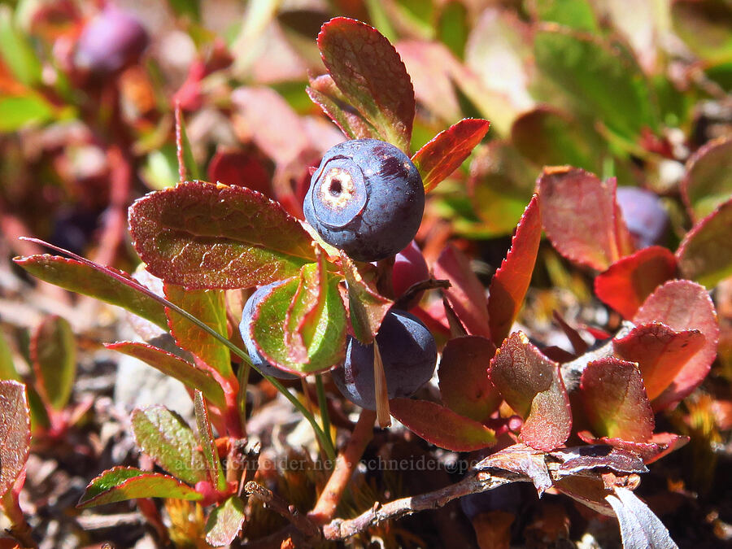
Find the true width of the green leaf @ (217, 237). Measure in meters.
0.007 m
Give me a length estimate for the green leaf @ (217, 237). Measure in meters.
0.013 m
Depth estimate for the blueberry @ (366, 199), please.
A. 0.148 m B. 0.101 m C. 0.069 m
C. 0.069 m
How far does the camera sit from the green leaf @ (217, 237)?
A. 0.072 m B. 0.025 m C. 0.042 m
A. 0.072 m
